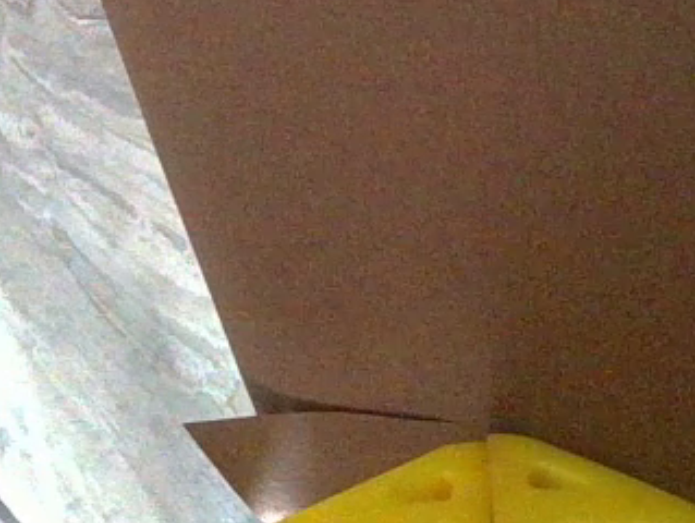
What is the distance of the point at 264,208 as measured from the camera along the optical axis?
118 mm

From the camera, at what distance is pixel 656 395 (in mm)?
72

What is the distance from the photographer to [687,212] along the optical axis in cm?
6.1

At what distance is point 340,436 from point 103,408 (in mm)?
142

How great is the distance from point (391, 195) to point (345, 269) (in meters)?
0.018

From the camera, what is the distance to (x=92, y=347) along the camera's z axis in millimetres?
235

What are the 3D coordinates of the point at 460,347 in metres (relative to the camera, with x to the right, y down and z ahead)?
(0.012, 0.009, 0.093)

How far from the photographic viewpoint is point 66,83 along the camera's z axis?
6.67 inches

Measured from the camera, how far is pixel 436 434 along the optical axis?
0.105 metres

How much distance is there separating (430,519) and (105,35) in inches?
3.96

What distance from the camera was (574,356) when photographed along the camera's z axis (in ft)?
0.258

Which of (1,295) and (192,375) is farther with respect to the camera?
(1,295)

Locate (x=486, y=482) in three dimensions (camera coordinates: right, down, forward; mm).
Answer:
(13, 21, 82)

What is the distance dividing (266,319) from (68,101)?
7.0 cm

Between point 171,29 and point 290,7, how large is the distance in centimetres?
3.2

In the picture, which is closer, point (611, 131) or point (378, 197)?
point (611, 131)

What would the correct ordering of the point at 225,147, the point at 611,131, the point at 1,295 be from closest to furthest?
1. the point at 611,131
2. the point at 225,147
3. the point at 1,295

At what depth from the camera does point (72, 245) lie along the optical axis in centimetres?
21.1

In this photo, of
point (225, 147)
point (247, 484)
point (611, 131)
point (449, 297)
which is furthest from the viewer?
point (247, 484)

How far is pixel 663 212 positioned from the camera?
6.3cm

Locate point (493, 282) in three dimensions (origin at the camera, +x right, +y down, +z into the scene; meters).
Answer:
(0.014, 0.002, 0.084)
